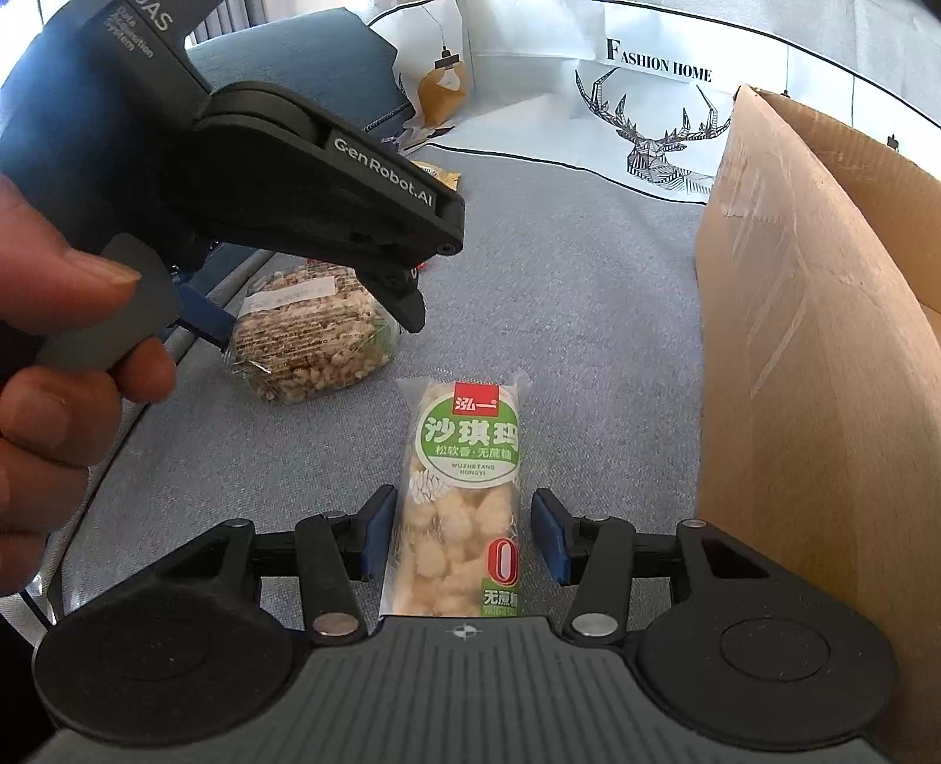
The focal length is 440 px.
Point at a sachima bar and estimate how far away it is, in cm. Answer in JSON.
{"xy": [460, 499], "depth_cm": 12.2}
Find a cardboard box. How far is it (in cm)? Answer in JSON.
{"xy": [822, 354], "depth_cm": 8.4}
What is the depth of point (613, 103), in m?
0.404
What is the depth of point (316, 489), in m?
0.177
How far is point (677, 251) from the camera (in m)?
0.270
